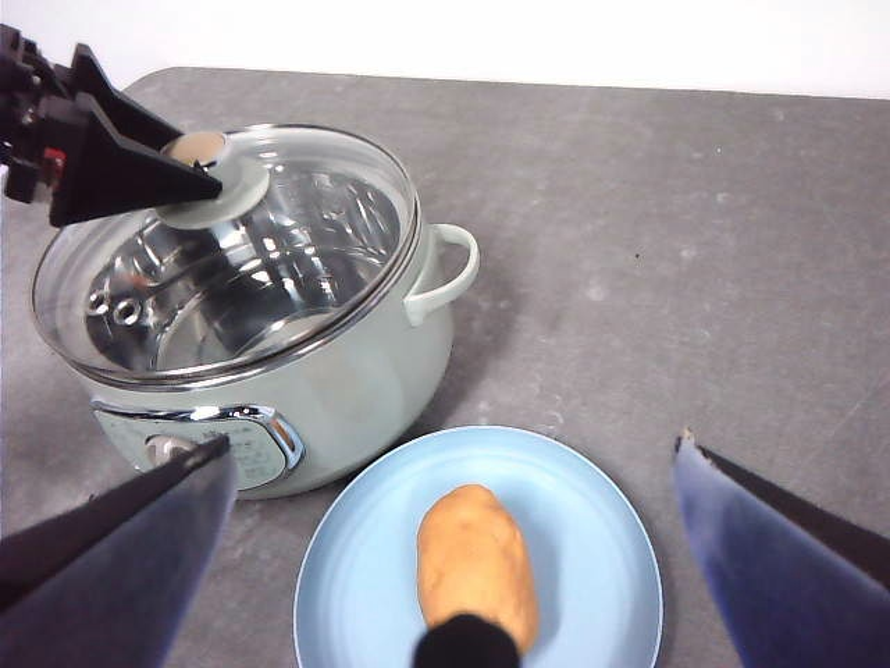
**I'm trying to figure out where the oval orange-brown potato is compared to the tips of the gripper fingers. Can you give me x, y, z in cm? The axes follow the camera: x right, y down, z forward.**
(0.9, 9.0, 18.1)

